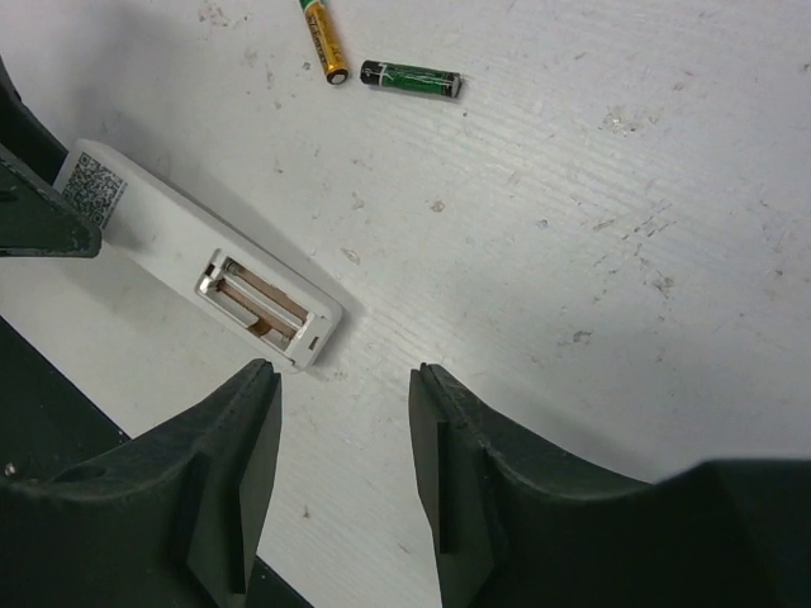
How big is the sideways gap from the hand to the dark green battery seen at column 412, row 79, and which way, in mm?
right by 27 mm
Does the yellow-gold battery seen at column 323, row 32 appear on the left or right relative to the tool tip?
left
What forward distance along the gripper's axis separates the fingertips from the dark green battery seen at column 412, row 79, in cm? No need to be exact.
14 cm
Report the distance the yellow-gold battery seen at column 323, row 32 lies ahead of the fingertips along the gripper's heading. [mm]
167 mm
